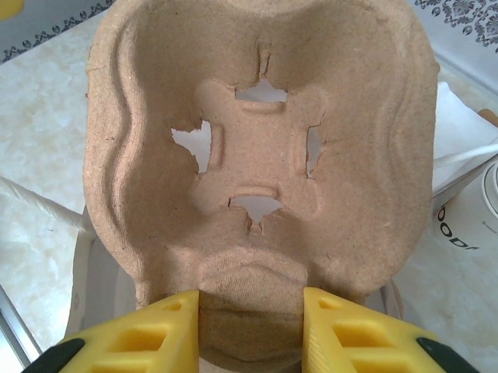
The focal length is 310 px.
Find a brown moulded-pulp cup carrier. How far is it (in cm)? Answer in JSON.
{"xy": [257, 140], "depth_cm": 13.0}
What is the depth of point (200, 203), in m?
0.12
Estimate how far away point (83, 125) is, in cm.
45.2
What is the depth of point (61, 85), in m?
0.48
